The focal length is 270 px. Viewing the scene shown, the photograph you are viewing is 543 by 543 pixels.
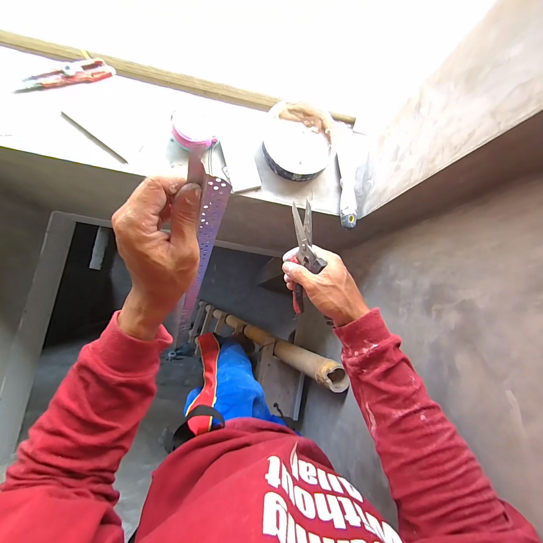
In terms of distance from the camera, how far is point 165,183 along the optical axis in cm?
20.7

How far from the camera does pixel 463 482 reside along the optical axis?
26.2 centimetres

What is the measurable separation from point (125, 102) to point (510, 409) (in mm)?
757

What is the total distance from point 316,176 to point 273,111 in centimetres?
15.7

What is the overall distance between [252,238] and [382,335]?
0.673 metres

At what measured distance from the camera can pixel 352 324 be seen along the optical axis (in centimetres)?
32.1

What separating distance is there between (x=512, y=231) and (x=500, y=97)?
0.148 meters

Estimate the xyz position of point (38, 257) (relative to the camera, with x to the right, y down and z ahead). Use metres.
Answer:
(-0.837, -0.051, 0.966)

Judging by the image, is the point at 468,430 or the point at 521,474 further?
the point at 468,430

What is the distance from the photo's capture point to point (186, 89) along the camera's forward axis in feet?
2.516

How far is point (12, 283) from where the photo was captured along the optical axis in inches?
34.87

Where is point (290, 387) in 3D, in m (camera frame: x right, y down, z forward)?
(0.068, 0.411, 0.948)

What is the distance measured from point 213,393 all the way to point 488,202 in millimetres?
554

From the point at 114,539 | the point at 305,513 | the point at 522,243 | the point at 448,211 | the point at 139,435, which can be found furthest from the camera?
the point at 139,435

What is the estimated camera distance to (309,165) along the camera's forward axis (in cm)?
51.6

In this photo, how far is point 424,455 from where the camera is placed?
10.80 inches

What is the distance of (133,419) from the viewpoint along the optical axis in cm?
28.4

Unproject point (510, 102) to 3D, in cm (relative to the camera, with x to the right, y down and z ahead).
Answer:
(23.3, -16.5, 26.1)

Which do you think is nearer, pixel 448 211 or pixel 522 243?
pixel 522 243

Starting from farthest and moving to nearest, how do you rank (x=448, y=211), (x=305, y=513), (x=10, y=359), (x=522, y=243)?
(x=10, y=359) → (x=448, y=211) → (x=522, y=243) → (x=305, y=513)

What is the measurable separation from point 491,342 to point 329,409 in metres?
0.520

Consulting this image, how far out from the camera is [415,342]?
0.450 metres

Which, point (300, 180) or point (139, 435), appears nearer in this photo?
point (300, 180)
